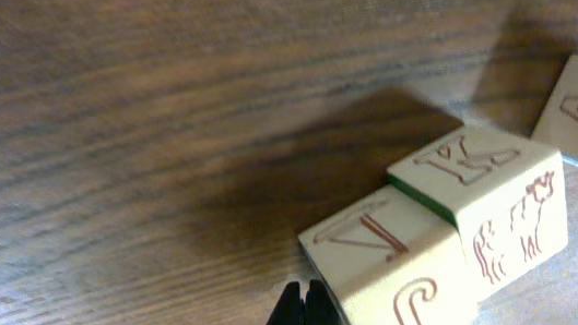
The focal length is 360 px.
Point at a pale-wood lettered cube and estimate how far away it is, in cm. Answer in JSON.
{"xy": [485, 177], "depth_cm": 8.4}
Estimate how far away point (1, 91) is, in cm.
6.9
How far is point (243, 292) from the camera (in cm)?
10.1
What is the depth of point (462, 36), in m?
0.098
